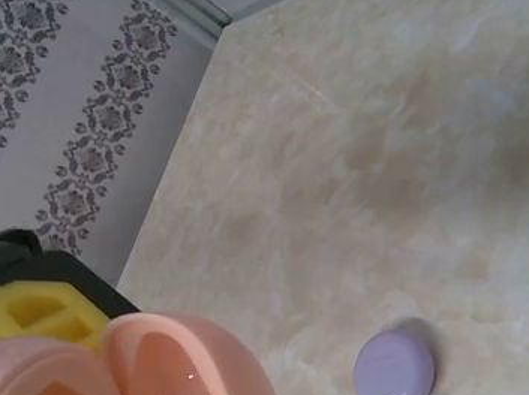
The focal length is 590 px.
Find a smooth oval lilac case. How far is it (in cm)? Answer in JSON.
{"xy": [396, 373], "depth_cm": 31.9}
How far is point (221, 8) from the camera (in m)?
0.781
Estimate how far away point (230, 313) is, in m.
0.501
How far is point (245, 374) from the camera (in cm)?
8.1
